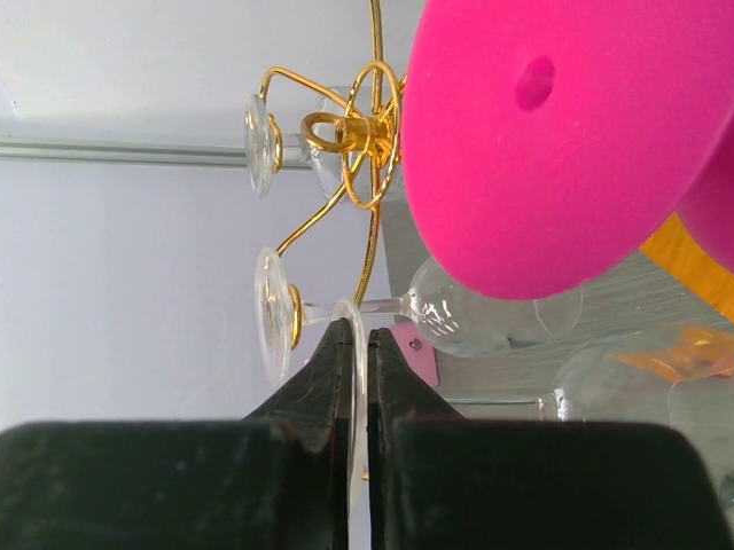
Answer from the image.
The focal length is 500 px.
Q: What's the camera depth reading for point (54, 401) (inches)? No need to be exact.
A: 30 inches
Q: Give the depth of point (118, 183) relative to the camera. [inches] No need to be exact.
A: 34 inches
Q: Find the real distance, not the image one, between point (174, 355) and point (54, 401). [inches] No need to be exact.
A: 7 inches
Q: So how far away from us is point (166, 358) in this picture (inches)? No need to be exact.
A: 33 inches
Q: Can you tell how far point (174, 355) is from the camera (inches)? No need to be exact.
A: 33 inches
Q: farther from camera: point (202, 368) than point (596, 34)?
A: yes
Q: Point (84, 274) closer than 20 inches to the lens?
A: no
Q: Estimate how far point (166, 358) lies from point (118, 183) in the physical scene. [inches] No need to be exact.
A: 13 inches
